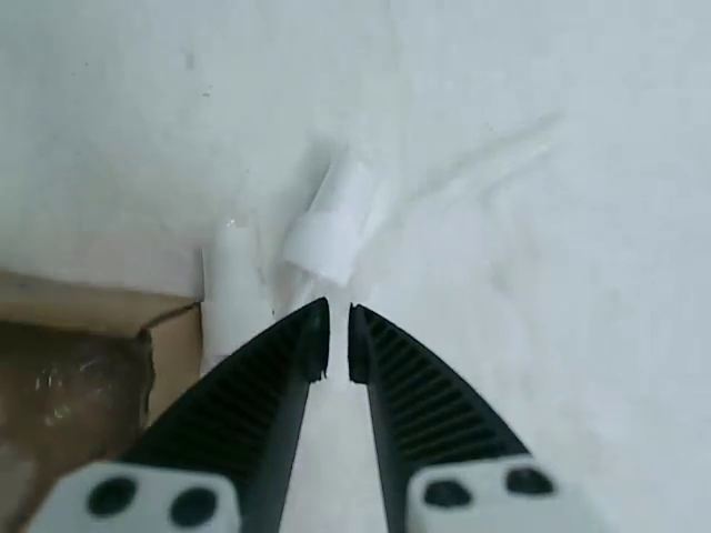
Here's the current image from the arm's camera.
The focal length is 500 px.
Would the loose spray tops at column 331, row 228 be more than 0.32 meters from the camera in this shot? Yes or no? No
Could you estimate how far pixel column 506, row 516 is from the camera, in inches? 2.9 inches
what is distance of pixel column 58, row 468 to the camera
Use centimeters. 17.2 centimeters
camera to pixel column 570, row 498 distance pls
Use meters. 0.075 meters
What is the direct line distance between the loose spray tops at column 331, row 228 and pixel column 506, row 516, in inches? 4.5 inches
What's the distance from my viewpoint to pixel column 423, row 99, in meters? 0.172 meters
